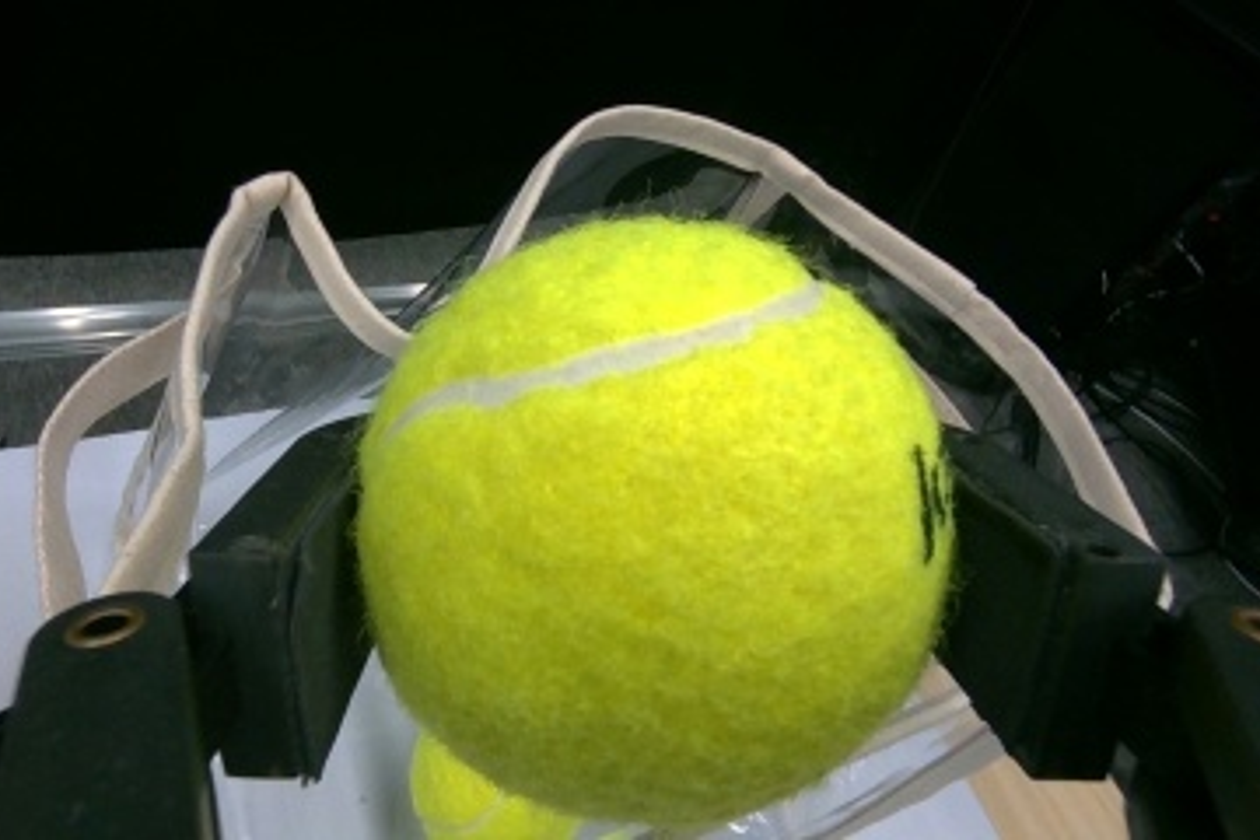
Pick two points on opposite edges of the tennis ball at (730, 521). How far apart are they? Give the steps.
Actual size ≈ 6.0 cm
Opposite edges: (358, 521), (950, 521)
Apparent size = 950 - 358 = 592 px
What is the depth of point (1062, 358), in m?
1.494
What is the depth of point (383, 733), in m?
0.311
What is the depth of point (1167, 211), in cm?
134.9
